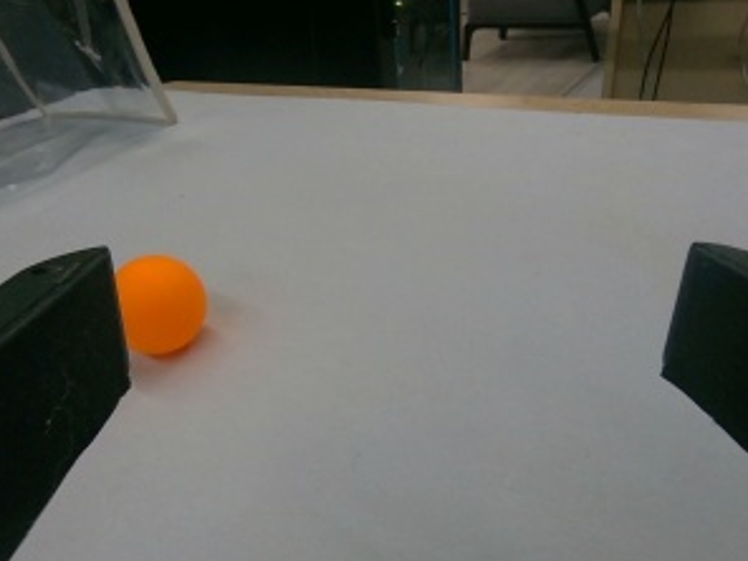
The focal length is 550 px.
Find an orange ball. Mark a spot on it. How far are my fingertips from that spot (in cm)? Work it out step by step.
Where the fingertips would meet: pixel (398, 307), depth ≈ 11.2 cm
Orange ball: pixel (160, 286), depth ≈ 21.1 cm
Forward = object depth − fingertip depth = 21.1 − 11.2 = 9.9 cm
Right of the fingertips ≈ -8.4 cm
Down from the fingertips ≈ -0.2 cm
Total distance = √(forward² + right² + down²) = √(9.9² + (-8.4)² + (-0.2)²) = 13.0 cm
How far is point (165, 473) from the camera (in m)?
0.177
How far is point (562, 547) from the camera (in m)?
0.140
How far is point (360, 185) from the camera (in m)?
0.349
